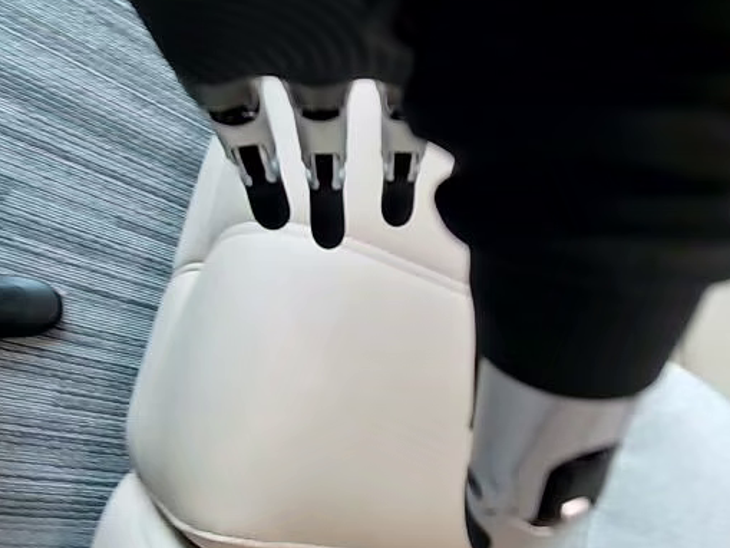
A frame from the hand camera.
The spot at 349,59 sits 7.0 centimeters from the camera.
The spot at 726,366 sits 52.5 centimeters from the camera.
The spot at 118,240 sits 54.9 centimeters from the camera.
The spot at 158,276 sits 56.6 centimeters from the camera.
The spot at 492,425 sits 7.1 centimeters from the camera.
